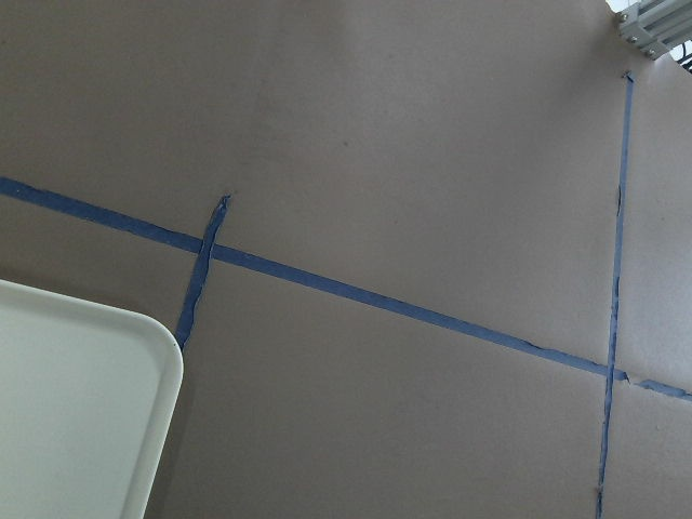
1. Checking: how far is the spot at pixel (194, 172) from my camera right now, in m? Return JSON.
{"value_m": 0.329}
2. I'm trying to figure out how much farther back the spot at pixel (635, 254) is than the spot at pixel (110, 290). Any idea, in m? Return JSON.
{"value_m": 0.233}
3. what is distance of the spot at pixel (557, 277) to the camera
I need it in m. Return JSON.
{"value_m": 0.471}
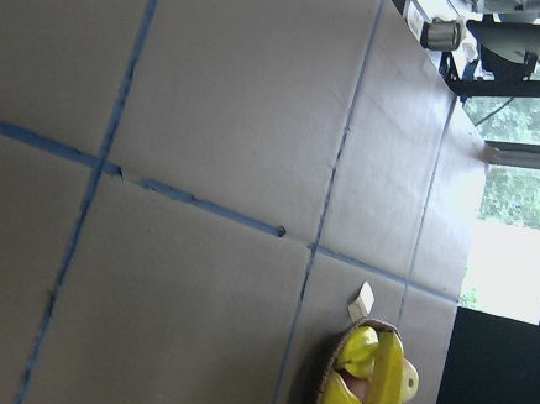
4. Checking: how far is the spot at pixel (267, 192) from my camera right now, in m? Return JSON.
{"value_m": 0.673}
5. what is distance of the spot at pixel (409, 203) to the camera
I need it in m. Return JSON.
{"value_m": 1.072}
